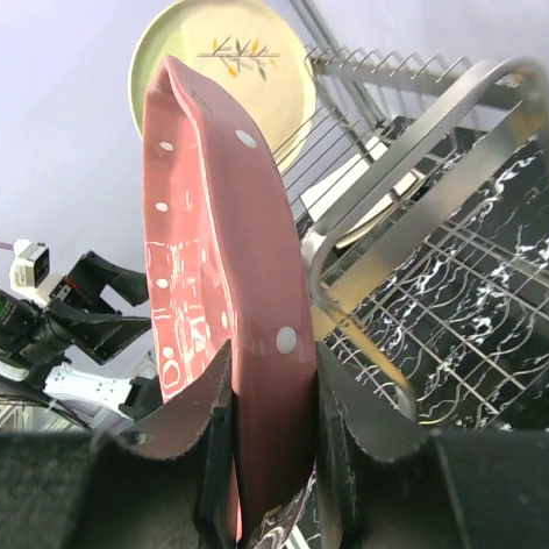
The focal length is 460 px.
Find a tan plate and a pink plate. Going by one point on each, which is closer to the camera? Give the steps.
Tan plate: pixel (235, 41), depth ≈ 49.7 cm
Pink plate: pixel (191, 179), depth ≈ 23.8 cm
Compare the depths: 23.8 < 49.7
Closer: pink plate
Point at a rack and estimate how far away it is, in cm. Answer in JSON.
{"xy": [439, 313], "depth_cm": 68.7}
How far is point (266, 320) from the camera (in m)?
0.104
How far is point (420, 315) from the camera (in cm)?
70.5
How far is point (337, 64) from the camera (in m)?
0.510
